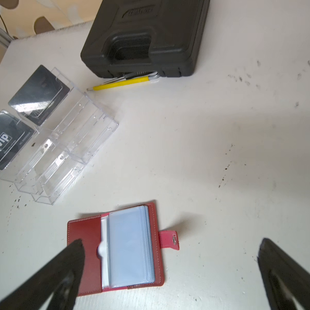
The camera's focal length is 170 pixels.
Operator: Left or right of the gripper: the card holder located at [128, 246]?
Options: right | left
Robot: left
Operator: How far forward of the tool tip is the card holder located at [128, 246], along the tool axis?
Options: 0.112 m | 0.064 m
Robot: 0.112 m
